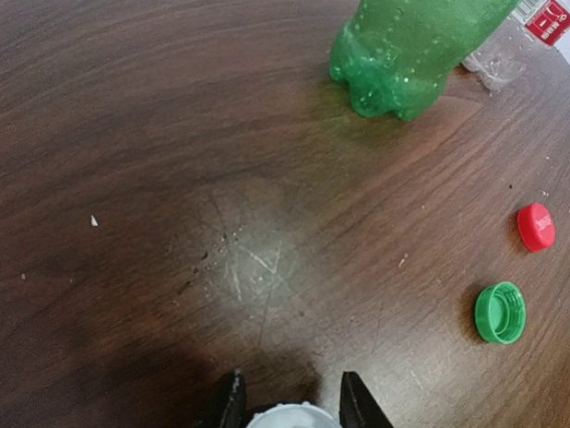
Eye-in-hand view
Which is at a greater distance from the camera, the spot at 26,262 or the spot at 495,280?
The spot at 495,280.
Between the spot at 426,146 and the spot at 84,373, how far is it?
19.4 cm.
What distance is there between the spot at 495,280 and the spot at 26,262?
22.3 cm.
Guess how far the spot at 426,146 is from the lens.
16.0 cm.
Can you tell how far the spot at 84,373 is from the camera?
8.6 cm.
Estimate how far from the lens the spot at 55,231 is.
10.1 cm.
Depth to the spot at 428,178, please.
15.1 cm.
